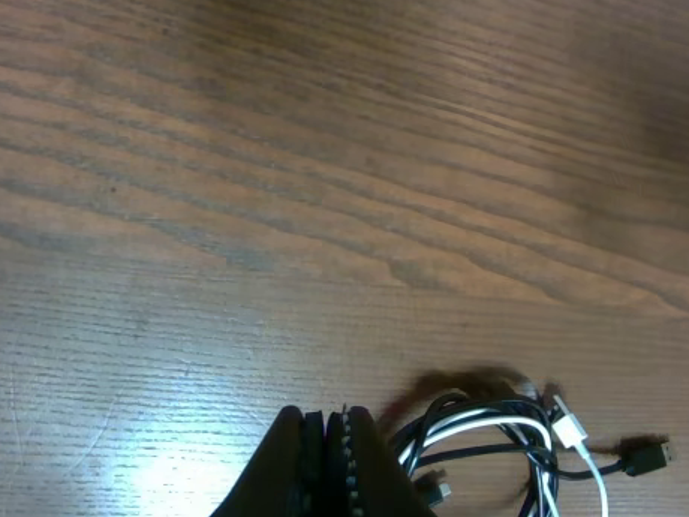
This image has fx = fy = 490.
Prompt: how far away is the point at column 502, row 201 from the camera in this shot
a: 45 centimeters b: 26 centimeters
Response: b

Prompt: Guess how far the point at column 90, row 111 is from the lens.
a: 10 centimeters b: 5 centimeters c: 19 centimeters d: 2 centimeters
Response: c

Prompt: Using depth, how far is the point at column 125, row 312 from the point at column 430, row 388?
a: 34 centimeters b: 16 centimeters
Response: b

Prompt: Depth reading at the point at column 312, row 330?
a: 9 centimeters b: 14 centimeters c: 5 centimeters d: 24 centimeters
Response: d

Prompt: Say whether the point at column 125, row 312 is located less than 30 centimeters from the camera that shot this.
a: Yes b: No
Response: a

